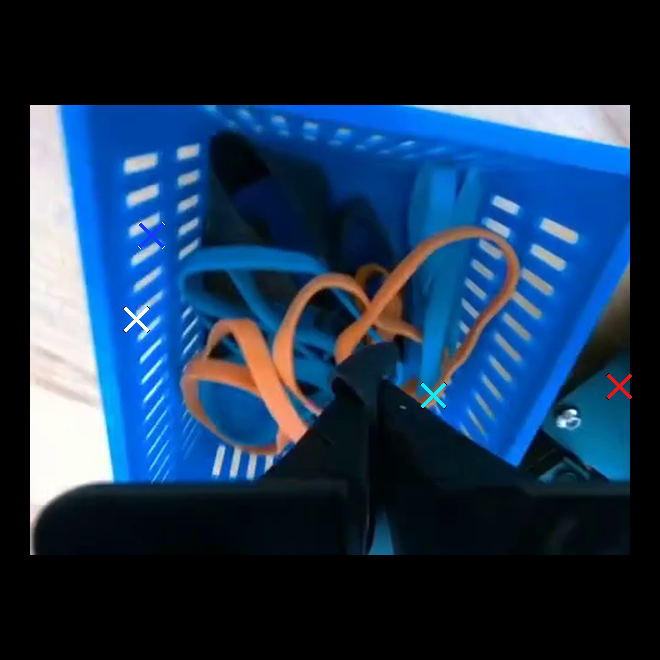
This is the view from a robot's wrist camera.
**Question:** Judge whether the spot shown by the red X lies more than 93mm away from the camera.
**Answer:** yes

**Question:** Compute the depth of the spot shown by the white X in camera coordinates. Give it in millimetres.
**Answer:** 101mm

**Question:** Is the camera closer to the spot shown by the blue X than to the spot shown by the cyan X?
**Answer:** yes

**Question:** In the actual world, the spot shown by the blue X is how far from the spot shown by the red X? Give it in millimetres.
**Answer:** 164mm

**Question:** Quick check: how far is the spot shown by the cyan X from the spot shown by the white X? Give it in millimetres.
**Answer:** 90mm

